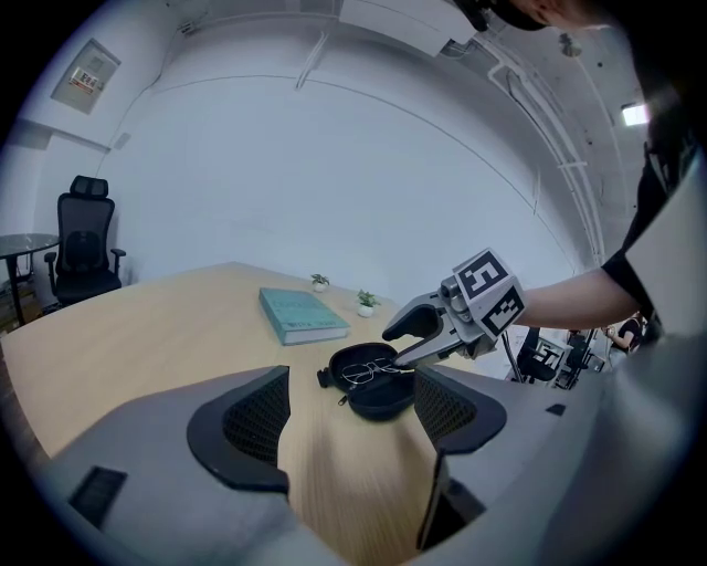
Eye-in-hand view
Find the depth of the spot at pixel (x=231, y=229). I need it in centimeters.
85 centimeters or so.
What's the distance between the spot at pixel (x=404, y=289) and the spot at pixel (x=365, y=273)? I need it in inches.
Estimated: 12 inches.
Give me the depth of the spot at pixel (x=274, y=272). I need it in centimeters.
Roughly 90 centimeters from the viewpoint.
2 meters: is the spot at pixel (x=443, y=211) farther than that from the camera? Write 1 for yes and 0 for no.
0
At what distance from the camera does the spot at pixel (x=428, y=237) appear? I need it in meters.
About 1.10 meters from the camera.
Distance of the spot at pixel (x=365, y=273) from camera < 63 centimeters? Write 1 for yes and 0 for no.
0
